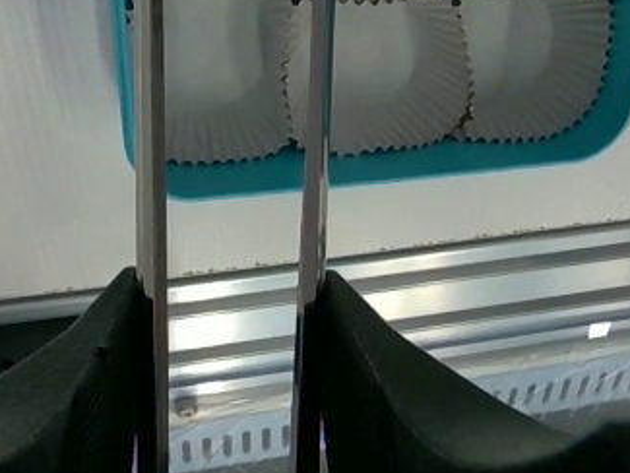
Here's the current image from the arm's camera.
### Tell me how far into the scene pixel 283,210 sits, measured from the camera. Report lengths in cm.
34.0 cm.

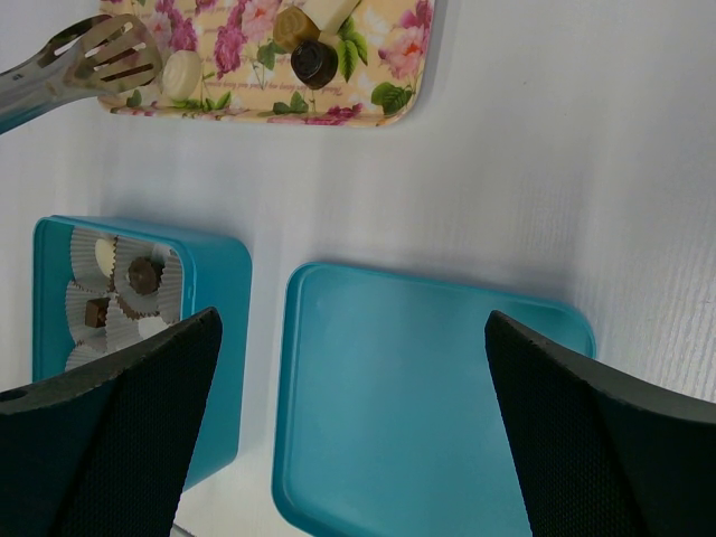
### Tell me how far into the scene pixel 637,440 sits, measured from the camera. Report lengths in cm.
6.9 cm.

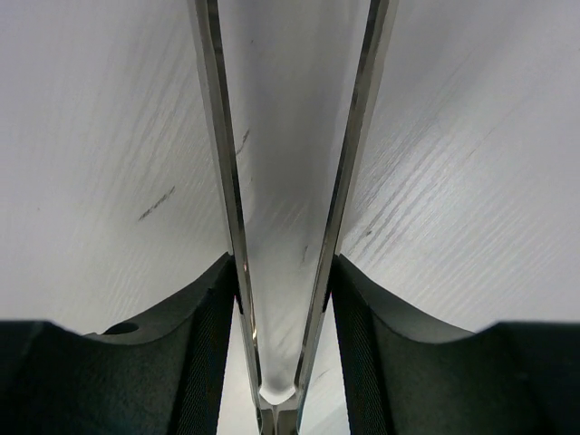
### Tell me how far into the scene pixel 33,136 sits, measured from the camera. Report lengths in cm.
13.2 cm.

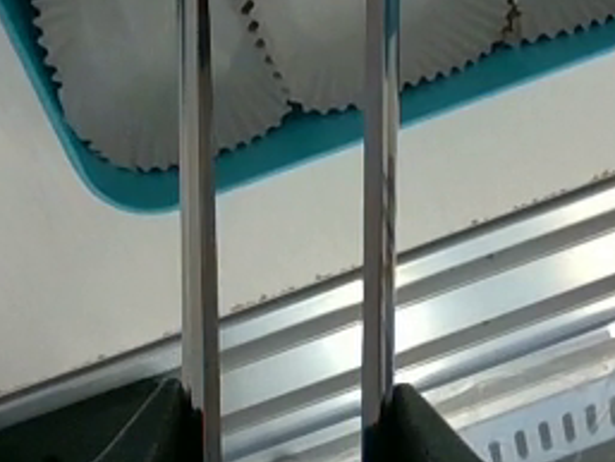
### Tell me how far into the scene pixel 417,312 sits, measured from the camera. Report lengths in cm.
36.2 cm.

